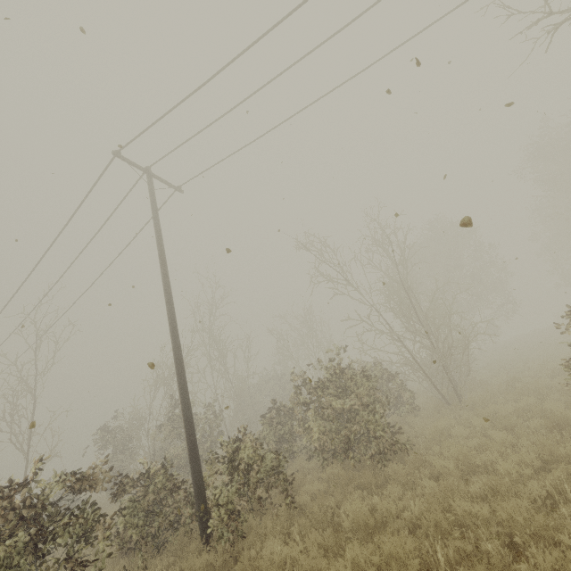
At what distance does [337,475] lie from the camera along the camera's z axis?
840 centimetres

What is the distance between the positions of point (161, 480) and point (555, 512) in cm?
837

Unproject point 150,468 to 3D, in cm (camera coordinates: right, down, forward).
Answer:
(-370, 502, 781)

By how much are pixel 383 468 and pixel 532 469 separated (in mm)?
3340

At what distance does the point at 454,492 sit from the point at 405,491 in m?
1.40

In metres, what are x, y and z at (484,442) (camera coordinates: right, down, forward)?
(5.21, 4.12, 7.46)

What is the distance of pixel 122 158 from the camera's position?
32.4ft

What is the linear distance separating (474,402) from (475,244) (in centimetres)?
2203

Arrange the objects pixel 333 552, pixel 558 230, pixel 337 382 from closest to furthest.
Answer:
pixel 333 552 → pixel 337 382 → pixel 558 230

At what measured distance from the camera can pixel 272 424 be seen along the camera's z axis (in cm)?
1202

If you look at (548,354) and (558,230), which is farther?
(558,230)

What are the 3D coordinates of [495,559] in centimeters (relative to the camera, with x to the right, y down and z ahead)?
(271, 354, 368)

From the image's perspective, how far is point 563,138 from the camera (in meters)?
22.4

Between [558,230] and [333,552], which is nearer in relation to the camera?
[333,552]

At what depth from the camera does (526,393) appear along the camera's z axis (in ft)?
33.2

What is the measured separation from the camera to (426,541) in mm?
4586

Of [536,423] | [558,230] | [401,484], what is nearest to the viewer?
[401,484]

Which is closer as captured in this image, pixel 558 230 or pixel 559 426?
pixel 559 426

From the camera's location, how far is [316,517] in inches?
252

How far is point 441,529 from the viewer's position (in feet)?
16.5

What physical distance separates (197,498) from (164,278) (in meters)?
6.18

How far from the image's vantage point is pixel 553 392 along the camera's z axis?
31.4ft

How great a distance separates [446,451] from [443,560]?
3.77 meters
